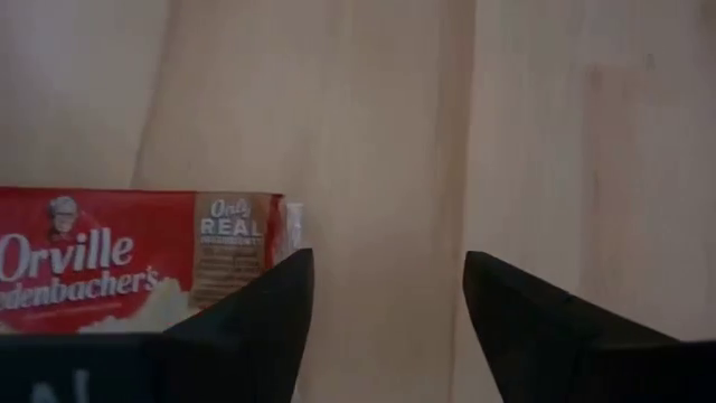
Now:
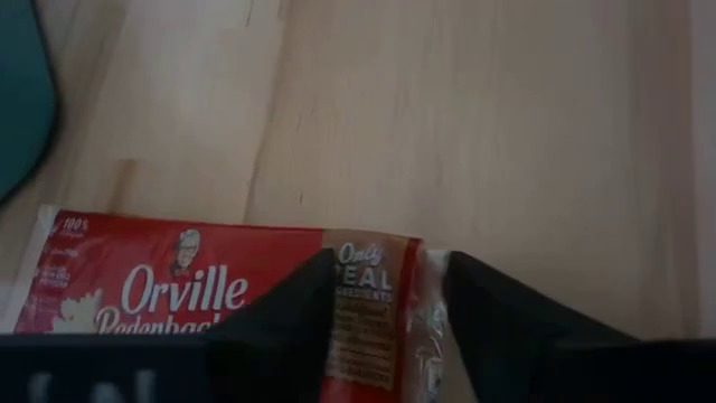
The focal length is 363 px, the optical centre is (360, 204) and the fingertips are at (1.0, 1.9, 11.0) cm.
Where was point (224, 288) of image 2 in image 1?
[109, 247]
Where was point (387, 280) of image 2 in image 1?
[257, 228]
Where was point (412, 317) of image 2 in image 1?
[276, 252]
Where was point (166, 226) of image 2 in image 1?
[33, 195]
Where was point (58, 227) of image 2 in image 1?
out of view
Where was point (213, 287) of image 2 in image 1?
[98, 247]
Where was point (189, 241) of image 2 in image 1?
[64, 207]
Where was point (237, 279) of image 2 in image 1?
[122, 238]
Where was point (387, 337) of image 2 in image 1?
[258, 272]
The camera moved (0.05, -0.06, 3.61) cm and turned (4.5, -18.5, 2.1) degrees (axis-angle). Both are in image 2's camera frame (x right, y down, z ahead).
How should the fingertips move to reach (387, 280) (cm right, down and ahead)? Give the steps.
In image 1: (257, 228)
Lens distortion: small
Without the rotation = (257, 228) rotated by (-4.5, 18.5, -2.1) degrees = (378, 257)
Shift in y = 257 − 280 = -23 px
Pixels from centre = 257 − 204 = 53 px
Depth = (focal length × move down − pixels from centre × move ahead) ÷ shift = (363 × (-0.06) − 53 × 3.61) ÷ (-23) = (-21.78 − 191.33) ÷ (-23) = -213.11 ÷ (-23) = 9.3 cm
Right of the camera = (x − centre x) × depth ÷ focal length = (387 − 360) × 9.3 ÷ 363 = 0.7 cm
Down from the camera = (y − centre y) × depth ÷ focal length = (280 − 204) × 9.3 ÷ 363 = 1.9 cm
From the fingertips = (right, down, depth) − fingertips = (0.7, 1.9, 9.3) − (1.0, 1.9, 11.0) = (-0.3, 0.0, -1.7) cm
If I closed now, would that point be between the fingertips? yes
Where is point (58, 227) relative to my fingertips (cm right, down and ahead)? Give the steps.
In image 1: out of view, so can't triangulate
Estimated depth ≈ 14.7 cm
Right of the camera ≈ -12.4 cm
Down from the camera ≈ 0.9 cm
From the fingertips = (right, down, depth) − fingertips = (-12.4, 0.9, 14.7) − (1.0, 1.9, 11.0) = (-13.4, -1.0, 3.7) cm
If I closed now, would that point be between the fingertips? no
